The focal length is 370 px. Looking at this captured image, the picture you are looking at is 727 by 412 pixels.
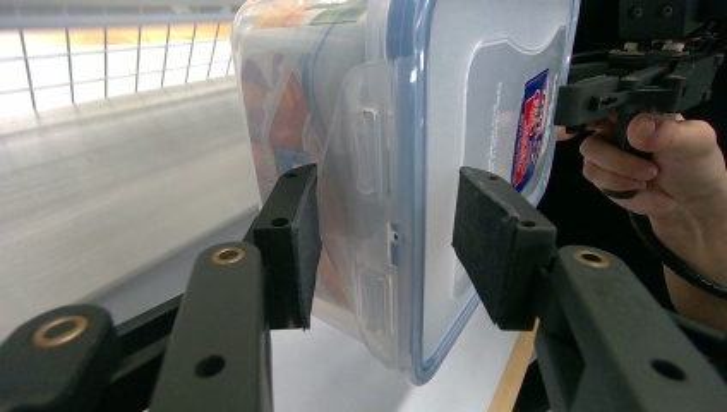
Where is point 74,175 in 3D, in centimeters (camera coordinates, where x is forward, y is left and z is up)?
(26.2, 20.5, 2.2)

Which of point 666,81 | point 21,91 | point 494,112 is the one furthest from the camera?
point 21,91

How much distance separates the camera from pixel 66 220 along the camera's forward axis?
0.792 ft

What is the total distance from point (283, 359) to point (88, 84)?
287mm

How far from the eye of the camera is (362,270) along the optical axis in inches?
5.32

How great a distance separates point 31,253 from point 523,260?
27.4cm

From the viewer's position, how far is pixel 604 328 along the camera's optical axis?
5.7 centimetres

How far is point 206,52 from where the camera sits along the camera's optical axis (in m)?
0.433

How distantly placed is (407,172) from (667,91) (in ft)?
0.652

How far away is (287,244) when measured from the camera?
81 mm

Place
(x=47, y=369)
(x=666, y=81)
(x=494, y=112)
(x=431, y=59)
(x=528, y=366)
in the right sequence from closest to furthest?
(x=47, y=369)
(x=431, y=59)
(x=494, y=112)
(x=666, y=81)
(x=528, y=366)

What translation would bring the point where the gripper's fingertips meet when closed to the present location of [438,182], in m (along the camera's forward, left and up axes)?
(0.011, -0.015, 0.010)

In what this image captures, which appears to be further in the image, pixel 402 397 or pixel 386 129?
pixel 402 397

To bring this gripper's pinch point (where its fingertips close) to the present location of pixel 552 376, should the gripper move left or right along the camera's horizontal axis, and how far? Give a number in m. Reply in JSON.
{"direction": "right", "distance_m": 0.027}

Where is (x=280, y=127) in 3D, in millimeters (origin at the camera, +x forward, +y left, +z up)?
(142, 32, 30)

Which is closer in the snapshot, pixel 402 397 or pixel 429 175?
pixel 429 175

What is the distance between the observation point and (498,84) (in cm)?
16.3

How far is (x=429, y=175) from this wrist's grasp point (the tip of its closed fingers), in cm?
1.6

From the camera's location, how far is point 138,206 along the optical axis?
27.0 centimetres

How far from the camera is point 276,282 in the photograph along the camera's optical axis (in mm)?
83

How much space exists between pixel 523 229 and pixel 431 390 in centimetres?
28.0

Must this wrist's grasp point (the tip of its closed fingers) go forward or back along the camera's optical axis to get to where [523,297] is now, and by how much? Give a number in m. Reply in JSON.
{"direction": "back", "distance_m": 0.027}

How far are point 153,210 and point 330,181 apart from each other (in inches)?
8.08

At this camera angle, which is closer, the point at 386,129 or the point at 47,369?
the point at 47,369

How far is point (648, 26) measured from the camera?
0.253m

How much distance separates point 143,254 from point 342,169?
19.9cm

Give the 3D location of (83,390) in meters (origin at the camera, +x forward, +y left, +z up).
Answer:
(0.052, 0.040, -0.026)
